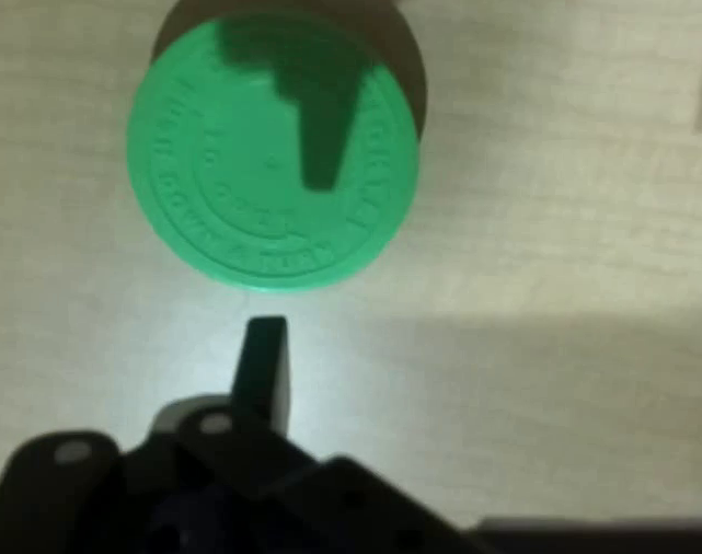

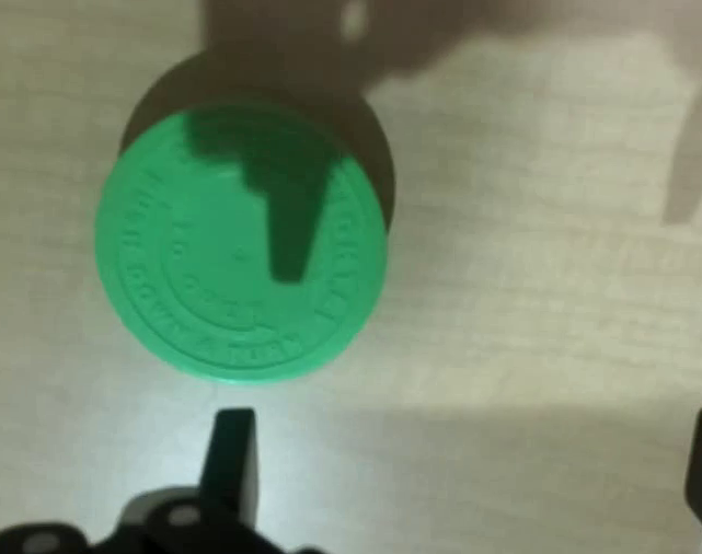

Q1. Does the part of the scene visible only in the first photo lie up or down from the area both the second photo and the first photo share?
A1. down

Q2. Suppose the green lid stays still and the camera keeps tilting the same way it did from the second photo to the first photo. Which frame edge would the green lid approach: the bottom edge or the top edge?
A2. the top edge

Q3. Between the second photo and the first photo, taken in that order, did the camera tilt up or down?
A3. down

